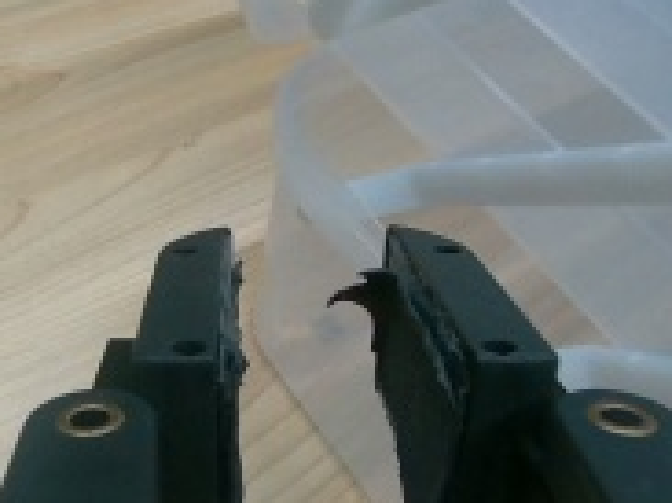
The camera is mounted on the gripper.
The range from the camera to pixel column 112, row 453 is 6.8 centimeters.
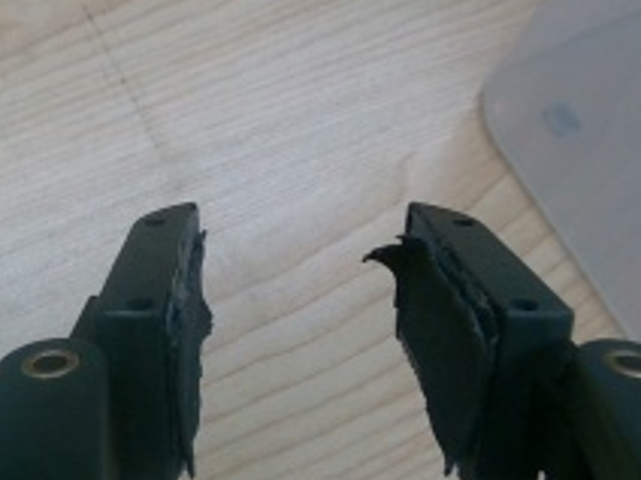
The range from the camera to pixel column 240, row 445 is 16.8 centimeters.
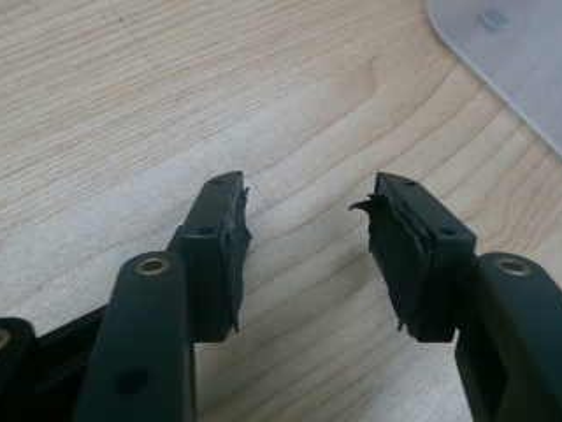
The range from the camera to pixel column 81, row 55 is 12.8 centimeters.
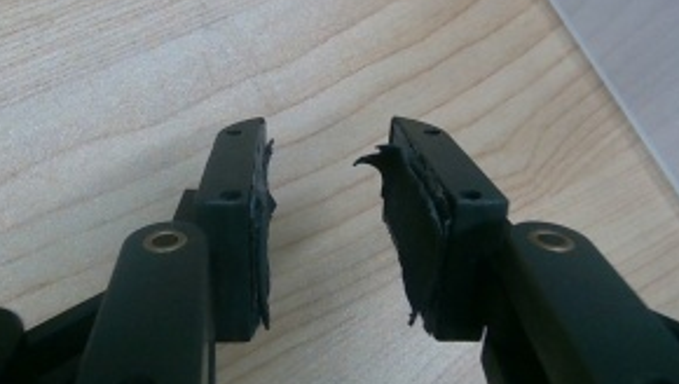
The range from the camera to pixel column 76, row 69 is 12.4 centimeters.
